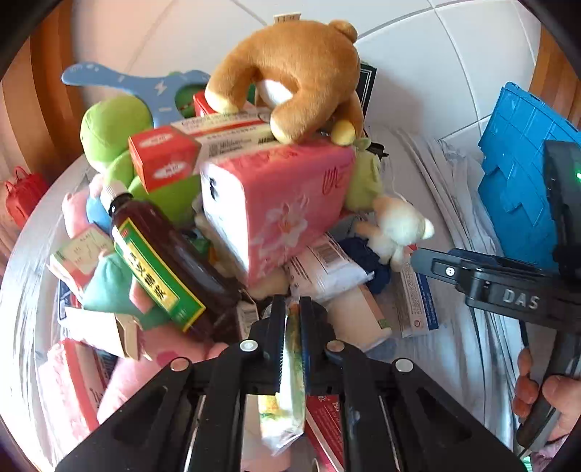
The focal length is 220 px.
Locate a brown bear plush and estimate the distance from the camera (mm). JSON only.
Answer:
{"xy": [298, 73], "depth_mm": 110}

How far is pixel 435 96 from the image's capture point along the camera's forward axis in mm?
433

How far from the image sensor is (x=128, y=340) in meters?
0.102

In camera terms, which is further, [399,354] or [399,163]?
[399,163]

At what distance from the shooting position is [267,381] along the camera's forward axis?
0.215 feet

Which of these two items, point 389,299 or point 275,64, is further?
point 389,299

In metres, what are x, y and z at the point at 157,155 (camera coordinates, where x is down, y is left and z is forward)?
(-0.047, 0.071, 0.099)

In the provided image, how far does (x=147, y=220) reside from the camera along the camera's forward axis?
0.134 m

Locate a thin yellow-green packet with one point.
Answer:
[287,363]

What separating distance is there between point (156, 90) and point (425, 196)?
463mm

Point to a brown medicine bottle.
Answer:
[163,261]

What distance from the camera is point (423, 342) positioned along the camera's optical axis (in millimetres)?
218

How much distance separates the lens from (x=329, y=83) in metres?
0.111

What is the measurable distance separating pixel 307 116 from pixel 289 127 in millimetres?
14

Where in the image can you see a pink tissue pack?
[276,203]

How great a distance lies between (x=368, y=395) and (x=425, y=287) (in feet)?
0.787

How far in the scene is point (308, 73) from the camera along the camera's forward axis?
0.108 metres

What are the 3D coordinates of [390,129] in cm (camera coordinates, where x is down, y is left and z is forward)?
(-30.6, -27.1, 50.0)

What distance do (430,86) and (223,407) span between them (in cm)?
72.8

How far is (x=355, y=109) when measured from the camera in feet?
0.458

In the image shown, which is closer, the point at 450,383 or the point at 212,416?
the point at 212,416
